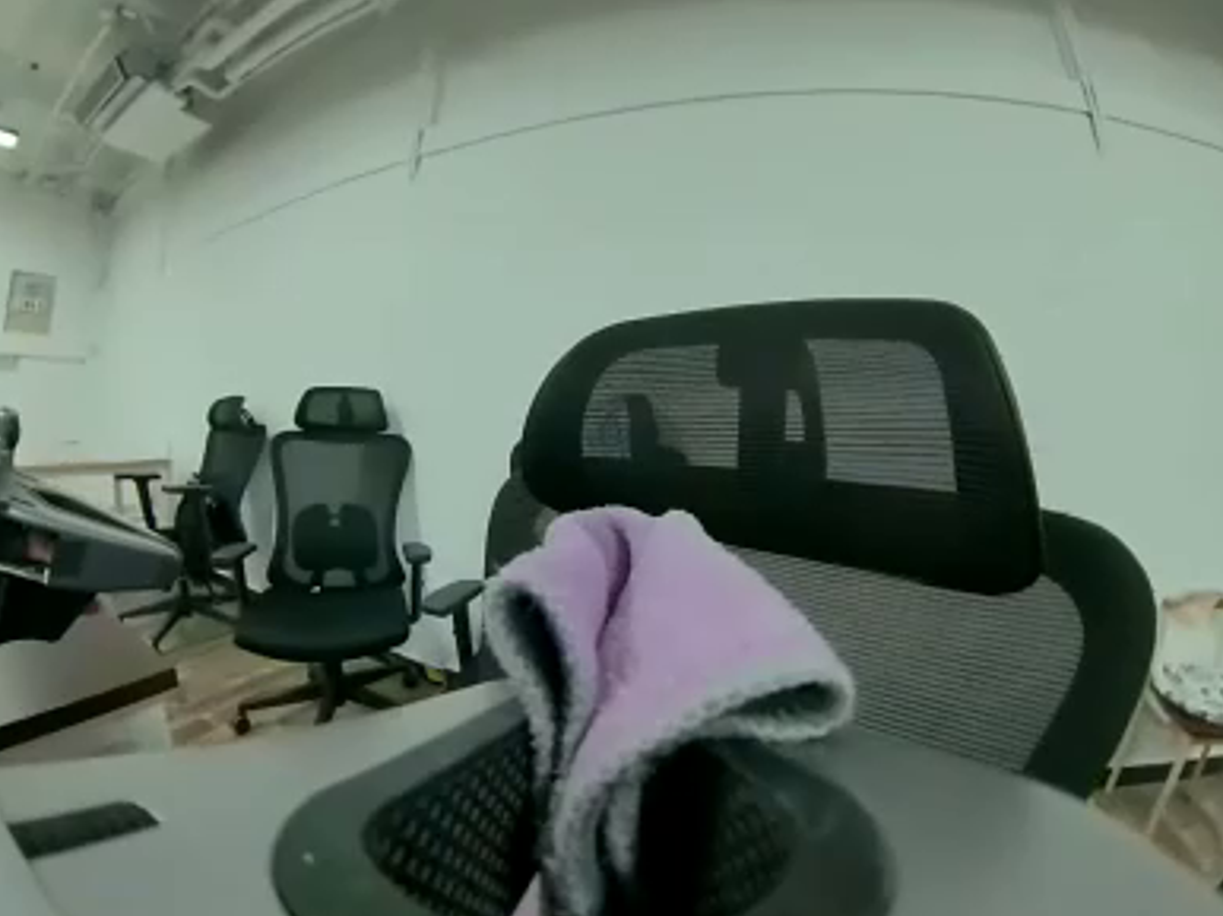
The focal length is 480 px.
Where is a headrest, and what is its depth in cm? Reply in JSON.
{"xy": [841, 432], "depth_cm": 28.8}
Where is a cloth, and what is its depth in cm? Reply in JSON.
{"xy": [644, 641], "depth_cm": 8.5}
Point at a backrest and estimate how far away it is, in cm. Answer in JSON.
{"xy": [340, 483], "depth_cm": 163.4}
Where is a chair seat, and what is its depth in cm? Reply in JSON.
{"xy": [293, 625], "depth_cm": 120.0}
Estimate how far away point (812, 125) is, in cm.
126.9
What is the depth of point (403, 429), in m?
1.732
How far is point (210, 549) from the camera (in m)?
1.725
